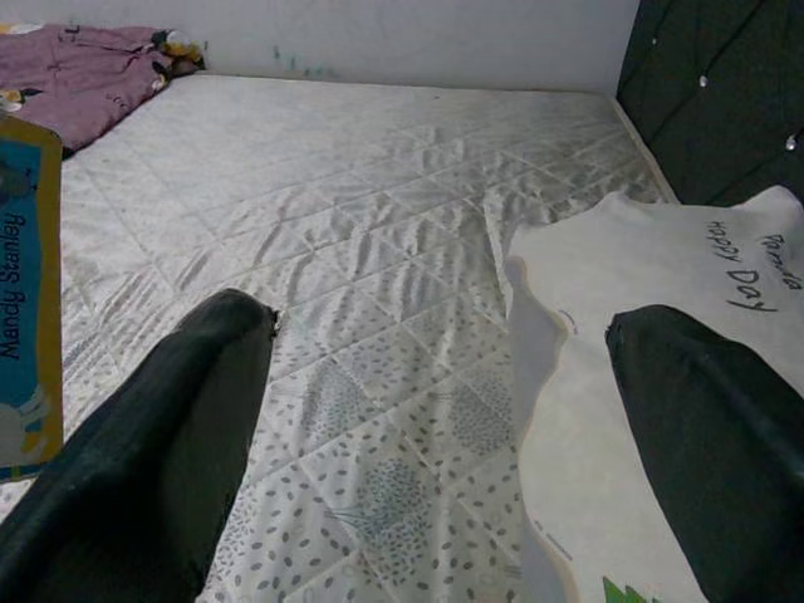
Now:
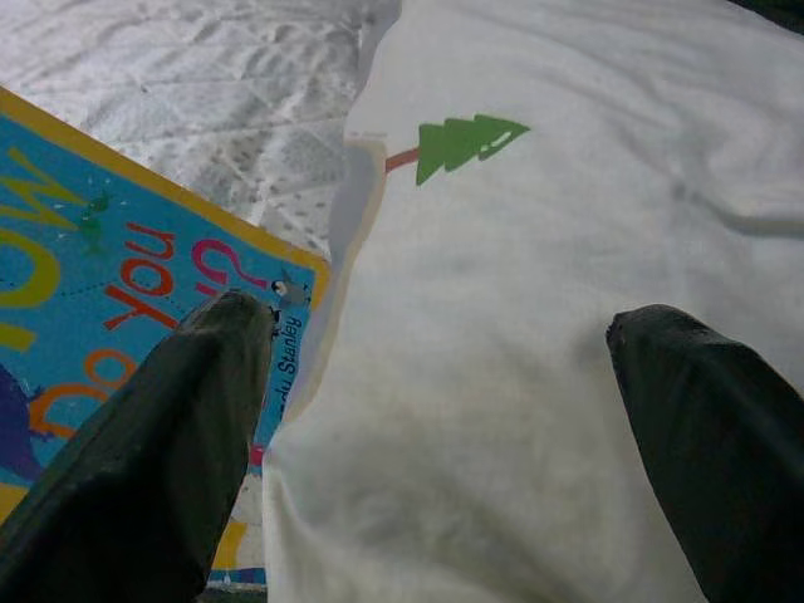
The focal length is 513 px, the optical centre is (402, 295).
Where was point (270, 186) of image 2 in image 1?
[448, 470]
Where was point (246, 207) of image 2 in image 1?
[435, 503]
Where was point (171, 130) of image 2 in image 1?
[363, 412]
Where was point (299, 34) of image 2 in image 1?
[435, 236]
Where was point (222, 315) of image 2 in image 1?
on the gripper
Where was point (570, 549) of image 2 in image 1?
out of view
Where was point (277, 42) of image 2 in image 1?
[419, 253]
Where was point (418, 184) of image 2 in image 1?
out of view
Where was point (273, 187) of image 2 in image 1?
[450, 471]
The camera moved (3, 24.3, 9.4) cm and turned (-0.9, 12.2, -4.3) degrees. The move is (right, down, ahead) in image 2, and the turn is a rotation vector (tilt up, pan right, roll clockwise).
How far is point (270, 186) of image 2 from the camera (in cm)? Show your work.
Match in image 1: (448, 470)
Lens distortion: small
Without the rotation = (448, 470) rotated by (0.9, -12.2, 4.3) degrees = (325, 461)
Shift in y = 461 − 186 = 275 px
Pixels from centre = 461 − 295 = 166 px
Depth = (focal length × move down − pixels from centre × move ahead) ÷ shift = (513 × 24.3 − 166 × 9.4) ÷ 275 = (12465.9 − 1560.4) ÷ 275 = 10905.5 ÷ 275 = 39.7 cm
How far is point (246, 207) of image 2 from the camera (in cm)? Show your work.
Match in image 1: (435, 503)
Lens distortion: small
Without the rotation = (435, 503) rotated by (0.9, -12.2, 4.3) degrees = (310, 494)
Shift in y = 494 − 207 = 287 px
Pixels from centre = 494 − 295 = 199 px
Depth = (focal length × move down − pixels from centre × move ahead) ÷ shift = (513 × 24.3 − 199 × 9.4) ÷ 287 = (12465.9 − 1870.6) ÷ 287 = 10595.3 ÷ 287 = 36.9 cm
